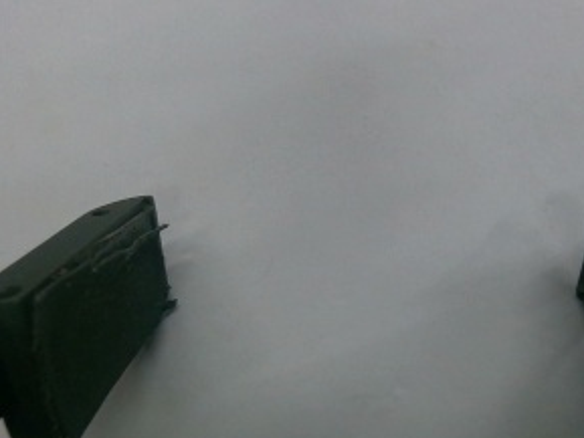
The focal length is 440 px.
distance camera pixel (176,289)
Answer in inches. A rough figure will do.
About 4 inches.
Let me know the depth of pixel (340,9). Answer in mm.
About 133 millimetres.
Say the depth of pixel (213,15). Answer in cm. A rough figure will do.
About 13 centimetres.
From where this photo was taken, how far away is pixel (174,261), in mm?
About 103 millimetres.
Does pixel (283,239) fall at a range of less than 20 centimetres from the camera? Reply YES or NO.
YES.
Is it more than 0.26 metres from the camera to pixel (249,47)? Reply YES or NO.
NO.
